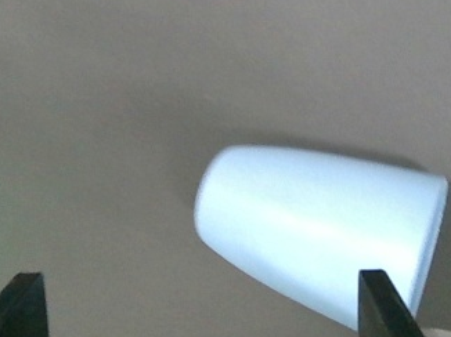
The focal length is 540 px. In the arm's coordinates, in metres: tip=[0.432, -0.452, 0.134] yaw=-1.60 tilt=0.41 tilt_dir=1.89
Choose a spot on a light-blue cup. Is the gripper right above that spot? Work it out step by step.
Light-blue cup: pixel (324, 229)
Spot straight below the gripper: (286, 204)
Error right in the image ≈ 0.019 m
Error up in the image ≈ -0.006 m
Image right, in the arm's axes = (cos(yaw), sin(yaw)) = (cos(-1.60), sin(-1.60)) = (-0.029, -1.000)
Image up, in the arm's axes = (-sin(yaw), cos(yaw)) = (1.000, -0.029)
Move = error right × image right + error up × image up = 0.019 × (-0.029, -1.000) + (-0.006) × (1.000, -0.029) = (-0.007, -0.019) m
Goal = tip + move = (0.432, -0.452) + (-0.007, -0.019) = (0.425, -0.471) m
Length of the move = √((-0.007)² + (-0.019)²) = 0.02025 m
Lined up (within 0.02 m)? 0.02025 ≥ 0.02, so no
